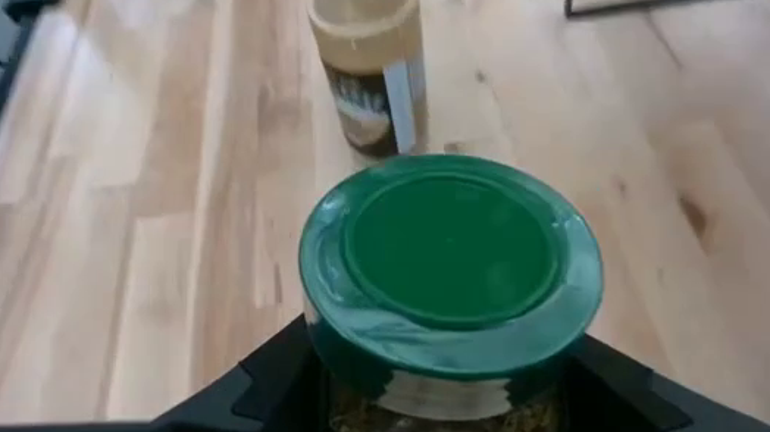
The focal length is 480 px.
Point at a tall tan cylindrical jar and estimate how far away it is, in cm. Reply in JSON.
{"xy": [363, 9], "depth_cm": 24.6}
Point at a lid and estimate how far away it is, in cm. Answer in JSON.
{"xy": [451, 256], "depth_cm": 7.0}
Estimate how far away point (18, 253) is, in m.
0.34
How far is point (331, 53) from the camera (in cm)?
24.9
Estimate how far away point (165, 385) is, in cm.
27.5
